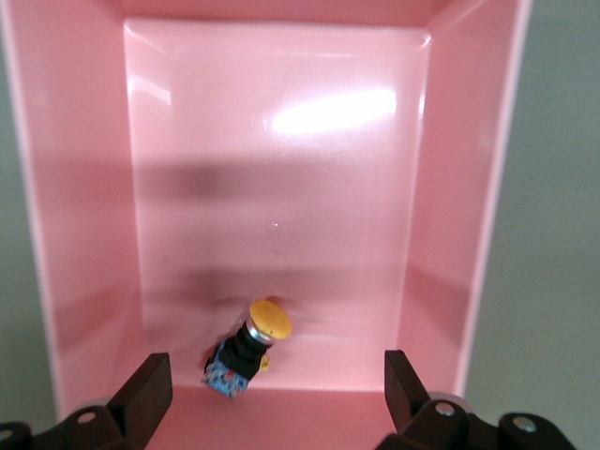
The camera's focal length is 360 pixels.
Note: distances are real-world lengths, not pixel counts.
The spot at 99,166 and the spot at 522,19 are 251mm apart.
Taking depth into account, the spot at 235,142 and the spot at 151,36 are 92mm apart.
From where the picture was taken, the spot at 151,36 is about 251mm away.
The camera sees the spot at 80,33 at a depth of 212mm.
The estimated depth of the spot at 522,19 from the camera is 167mm.
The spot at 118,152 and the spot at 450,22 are 236mm apart.
